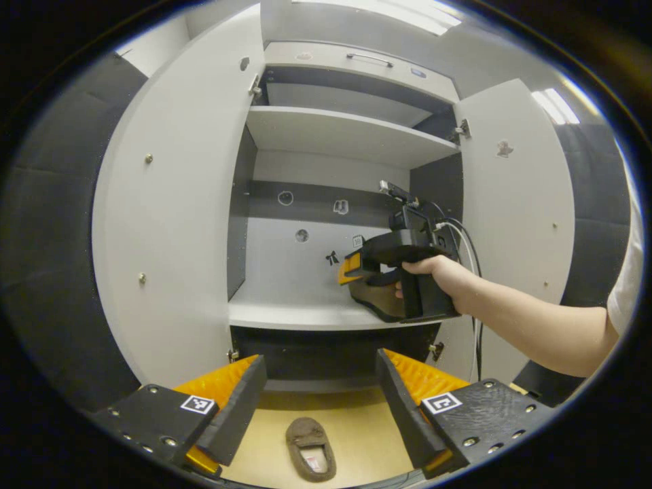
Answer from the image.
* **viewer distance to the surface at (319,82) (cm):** 39.1
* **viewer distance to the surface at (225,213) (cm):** 31.2
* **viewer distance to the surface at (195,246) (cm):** 21.9
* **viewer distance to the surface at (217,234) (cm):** 28.9
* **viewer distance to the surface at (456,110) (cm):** 37.2
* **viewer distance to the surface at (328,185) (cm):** 59.7
